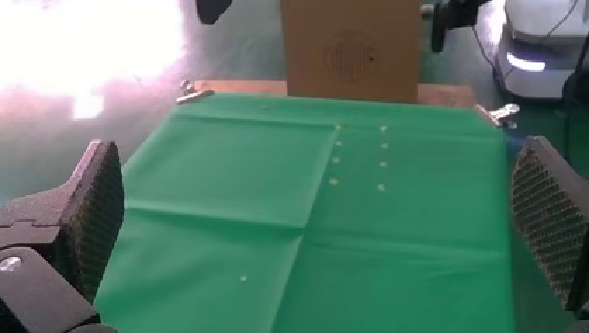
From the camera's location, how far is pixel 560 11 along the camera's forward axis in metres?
2.514

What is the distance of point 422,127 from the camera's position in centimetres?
110.0

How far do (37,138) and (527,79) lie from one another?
2053 mm

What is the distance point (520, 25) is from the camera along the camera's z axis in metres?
2.449

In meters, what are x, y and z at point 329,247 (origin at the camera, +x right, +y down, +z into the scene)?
(0.047, 0.111, 0.851)

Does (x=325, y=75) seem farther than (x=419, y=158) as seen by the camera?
Yes

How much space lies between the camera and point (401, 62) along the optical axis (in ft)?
6.480

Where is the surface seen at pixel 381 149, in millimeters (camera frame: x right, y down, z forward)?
(147, -30, 1046)

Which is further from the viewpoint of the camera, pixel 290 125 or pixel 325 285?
pixel 290 125

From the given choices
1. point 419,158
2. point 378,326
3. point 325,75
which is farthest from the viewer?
point 325,75

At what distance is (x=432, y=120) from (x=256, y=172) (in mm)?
350

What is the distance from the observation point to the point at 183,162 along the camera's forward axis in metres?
1.025

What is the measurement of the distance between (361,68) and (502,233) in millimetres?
1203

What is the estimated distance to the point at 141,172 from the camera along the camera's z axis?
100.6 cm

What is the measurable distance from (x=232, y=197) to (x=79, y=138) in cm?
184.9

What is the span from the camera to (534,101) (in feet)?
8.157

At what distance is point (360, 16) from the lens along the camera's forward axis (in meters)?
1.882

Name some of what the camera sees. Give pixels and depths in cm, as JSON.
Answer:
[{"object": "brown cardboard box", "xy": [350, 35], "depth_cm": 192.3}]
